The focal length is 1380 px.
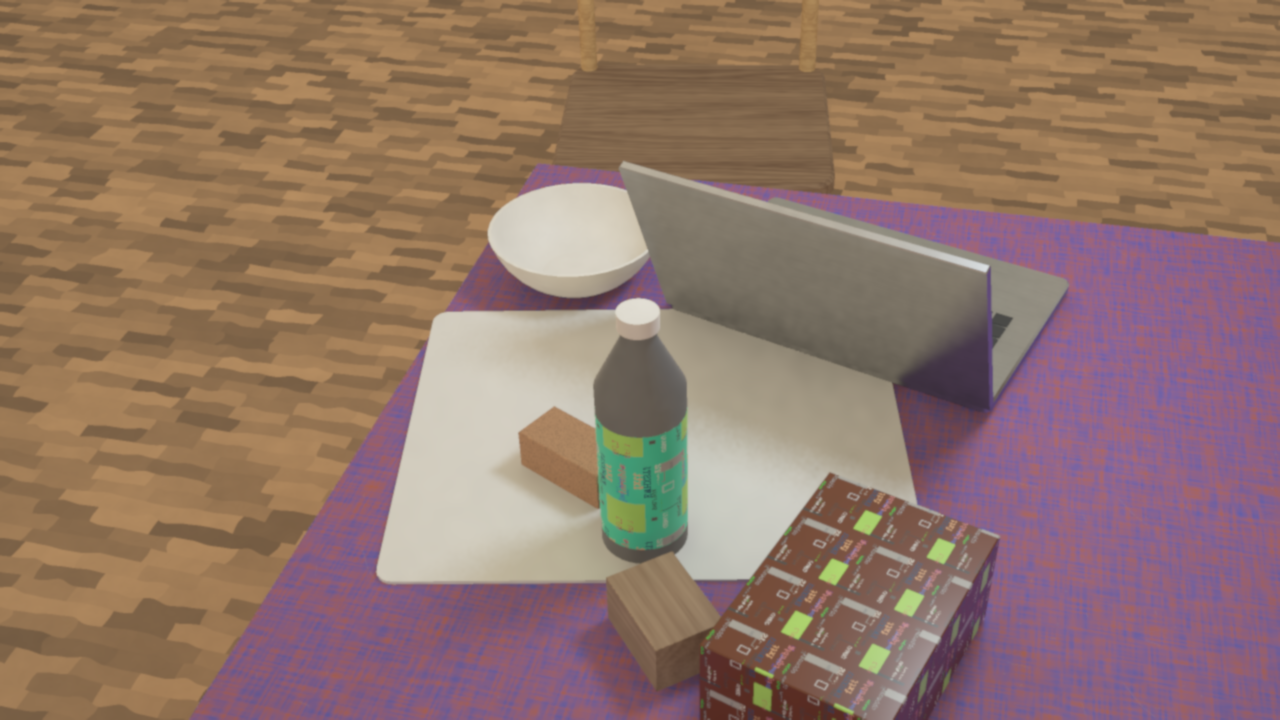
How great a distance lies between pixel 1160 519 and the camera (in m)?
1.062

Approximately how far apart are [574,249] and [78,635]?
1.114 meters

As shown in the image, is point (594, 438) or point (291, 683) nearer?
point (291, 683)

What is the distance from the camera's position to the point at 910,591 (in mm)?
897

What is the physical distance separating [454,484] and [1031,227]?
0.660 metres

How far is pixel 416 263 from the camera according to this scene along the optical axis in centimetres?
277.1

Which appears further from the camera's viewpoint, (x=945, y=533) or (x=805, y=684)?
(x=945, y=533)

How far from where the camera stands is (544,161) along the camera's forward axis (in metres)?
3.086

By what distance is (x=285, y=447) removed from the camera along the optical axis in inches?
91.86

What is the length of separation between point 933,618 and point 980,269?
267 millimetres

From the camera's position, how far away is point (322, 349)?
8.367 ft

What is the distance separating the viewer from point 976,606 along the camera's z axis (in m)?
0.940

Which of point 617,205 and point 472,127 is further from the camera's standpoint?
point 472,127

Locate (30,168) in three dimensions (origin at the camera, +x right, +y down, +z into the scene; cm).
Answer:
(-138.3, -43.5, 312.2)

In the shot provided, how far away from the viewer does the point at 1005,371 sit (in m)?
1.187

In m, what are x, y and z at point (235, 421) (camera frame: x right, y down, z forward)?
(-0.703, 0.107, 2.391)

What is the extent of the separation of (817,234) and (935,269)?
0.318 feet
